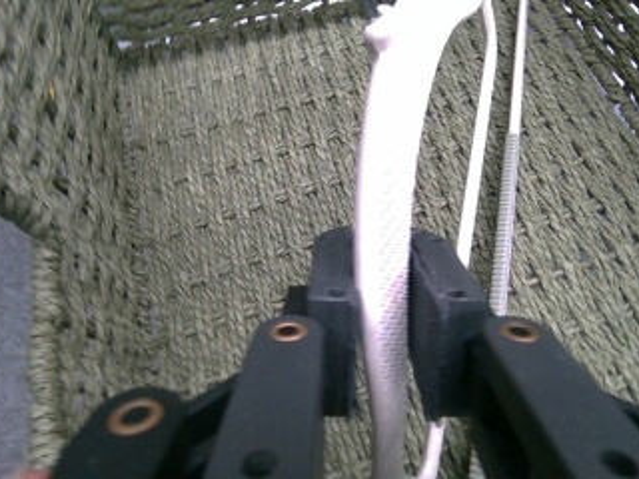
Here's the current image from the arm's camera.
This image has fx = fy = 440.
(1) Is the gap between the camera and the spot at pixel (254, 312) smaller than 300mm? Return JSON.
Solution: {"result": true}
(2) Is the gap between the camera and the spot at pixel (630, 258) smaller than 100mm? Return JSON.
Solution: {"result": false}
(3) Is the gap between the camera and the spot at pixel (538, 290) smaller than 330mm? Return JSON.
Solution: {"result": true}
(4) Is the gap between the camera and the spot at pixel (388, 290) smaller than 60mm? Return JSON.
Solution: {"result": false}
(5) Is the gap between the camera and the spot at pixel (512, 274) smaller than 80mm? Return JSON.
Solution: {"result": false}
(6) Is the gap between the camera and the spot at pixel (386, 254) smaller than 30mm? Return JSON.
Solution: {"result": false}
